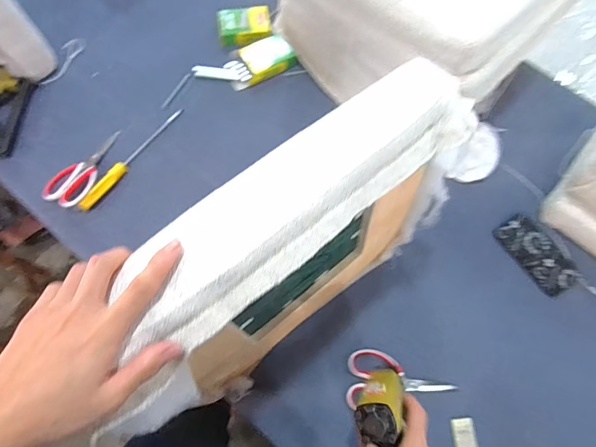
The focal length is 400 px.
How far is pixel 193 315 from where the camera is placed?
1.204ft

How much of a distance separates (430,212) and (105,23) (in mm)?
904

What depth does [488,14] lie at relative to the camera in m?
0.626

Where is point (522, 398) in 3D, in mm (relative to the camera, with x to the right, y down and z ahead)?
(423, 330, 764)

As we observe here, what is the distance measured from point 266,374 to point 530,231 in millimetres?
591

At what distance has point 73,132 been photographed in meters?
0.862

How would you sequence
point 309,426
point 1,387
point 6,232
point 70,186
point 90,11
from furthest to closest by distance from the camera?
point 6,232
point 90,11
point 70,186
point 309,426
point 1,387

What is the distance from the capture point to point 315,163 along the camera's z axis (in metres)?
0.393

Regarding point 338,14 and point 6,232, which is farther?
point 6,232

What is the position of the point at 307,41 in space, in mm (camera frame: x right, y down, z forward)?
(20, -404, 893)

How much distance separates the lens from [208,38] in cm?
98.6

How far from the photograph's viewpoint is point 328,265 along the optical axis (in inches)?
25.48

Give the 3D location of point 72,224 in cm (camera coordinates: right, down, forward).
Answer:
(-45.8, 0.3, 82.0)

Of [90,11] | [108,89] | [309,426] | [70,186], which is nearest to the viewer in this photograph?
[309,426]

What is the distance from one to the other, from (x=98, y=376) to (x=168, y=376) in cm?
6.7

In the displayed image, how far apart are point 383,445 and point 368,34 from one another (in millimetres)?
648

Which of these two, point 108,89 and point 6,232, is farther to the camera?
point 6,232

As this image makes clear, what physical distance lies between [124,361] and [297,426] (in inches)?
18.53

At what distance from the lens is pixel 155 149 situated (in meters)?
0.873

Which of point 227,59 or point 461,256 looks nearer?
point 461,256

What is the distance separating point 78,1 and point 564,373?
1372 mm

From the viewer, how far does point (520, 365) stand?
2.578ft

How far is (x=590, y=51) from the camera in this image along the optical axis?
4.016 feet
